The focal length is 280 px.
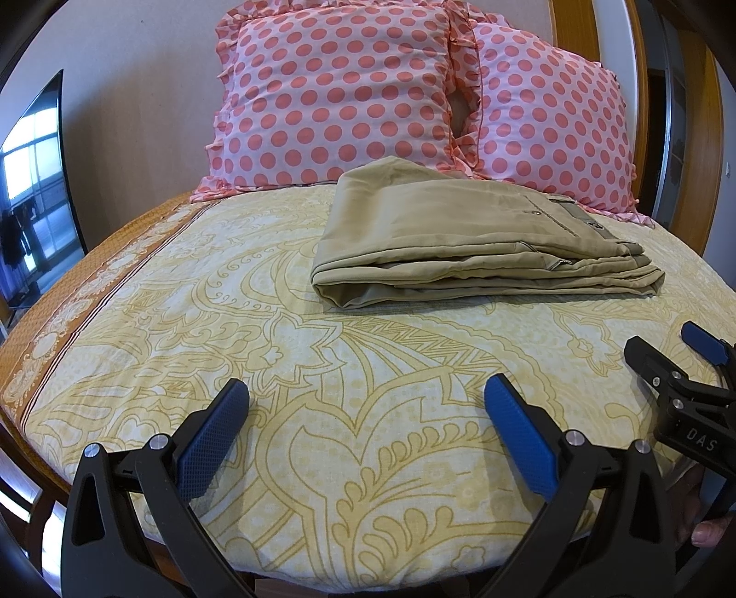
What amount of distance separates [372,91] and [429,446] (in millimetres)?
484

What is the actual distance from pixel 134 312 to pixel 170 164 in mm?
587

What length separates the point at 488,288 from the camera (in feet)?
0.545

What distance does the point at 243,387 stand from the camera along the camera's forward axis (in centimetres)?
10.6

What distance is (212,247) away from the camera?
250 mm

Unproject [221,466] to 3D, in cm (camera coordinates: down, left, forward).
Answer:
(6.4, 5.6, 8.5)

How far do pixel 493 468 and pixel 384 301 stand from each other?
113 millimetres

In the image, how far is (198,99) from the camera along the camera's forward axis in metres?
0.440

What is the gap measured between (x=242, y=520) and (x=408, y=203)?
9.92 inches

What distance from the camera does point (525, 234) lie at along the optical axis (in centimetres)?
17.4

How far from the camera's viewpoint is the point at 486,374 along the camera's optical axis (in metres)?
0.123

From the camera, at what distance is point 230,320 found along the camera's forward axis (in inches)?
6.19

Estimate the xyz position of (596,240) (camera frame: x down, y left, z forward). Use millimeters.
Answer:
(-53, -203, 187)

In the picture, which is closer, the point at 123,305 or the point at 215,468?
the point at 215,468

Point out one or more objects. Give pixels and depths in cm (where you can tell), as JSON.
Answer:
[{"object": "dark TV screen", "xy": [32, 193]}, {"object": "yellow patterned bedspread", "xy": [322, 368], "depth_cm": 13.0}]

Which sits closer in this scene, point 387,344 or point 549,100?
point 387,344

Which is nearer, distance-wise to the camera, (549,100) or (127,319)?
(127,319)

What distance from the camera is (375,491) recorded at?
82 millimetres
